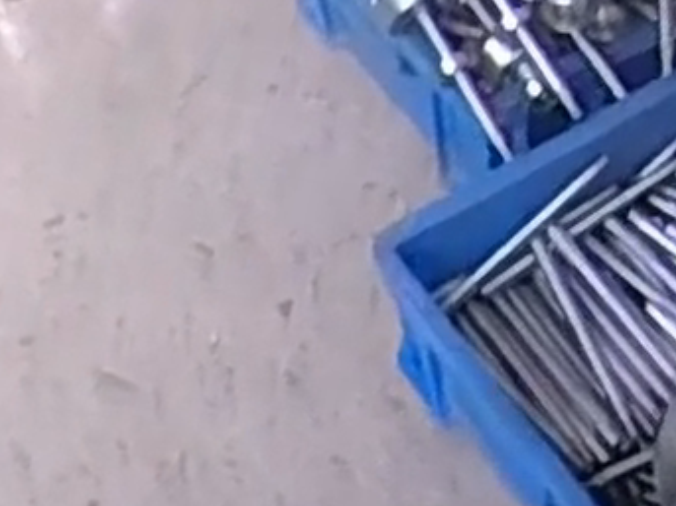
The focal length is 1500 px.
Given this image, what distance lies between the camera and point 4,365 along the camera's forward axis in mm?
1084

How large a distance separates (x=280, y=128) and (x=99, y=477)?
306 millimetres

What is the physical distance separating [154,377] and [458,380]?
263 millimetres

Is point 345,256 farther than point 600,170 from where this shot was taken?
Yes

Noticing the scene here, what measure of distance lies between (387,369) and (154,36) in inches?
14.47

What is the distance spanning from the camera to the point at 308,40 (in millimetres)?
1210

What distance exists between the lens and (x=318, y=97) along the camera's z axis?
1175mm

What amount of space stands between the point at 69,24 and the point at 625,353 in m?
0.561

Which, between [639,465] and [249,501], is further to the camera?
[249,501]

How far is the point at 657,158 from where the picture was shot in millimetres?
1002

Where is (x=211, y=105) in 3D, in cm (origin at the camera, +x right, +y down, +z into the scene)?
(-9.7, -11.4, 118.4)

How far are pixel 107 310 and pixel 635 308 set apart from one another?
0.387 m

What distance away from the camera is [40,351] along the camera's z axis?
109.0 cm

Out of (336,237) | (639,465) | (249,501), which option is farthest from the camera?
(336,237)

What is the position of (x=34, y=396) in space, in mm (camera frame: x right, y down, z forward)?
(-208, 100, 1066)

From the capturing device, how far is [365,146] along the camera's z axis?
115.0cm

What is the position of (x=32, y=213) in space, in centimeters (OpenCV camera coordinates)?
(-22.7, -2.9, 116.2)

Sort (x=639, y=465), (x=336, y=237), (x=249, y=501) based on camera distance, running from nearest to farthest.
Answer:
(x=639, y=465)
(x=249, y=501)
(x=336, y=237)

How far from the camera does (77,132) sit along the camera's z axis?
1192mm

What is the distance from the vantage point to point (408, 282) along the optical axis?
0.924 metres

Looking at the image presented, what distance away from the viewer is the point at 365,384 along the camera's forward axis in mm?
1031

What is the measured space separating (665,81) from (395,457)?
0.307 m

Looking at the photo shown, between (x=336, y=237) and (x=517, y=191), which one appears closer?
(x=517, y=191)
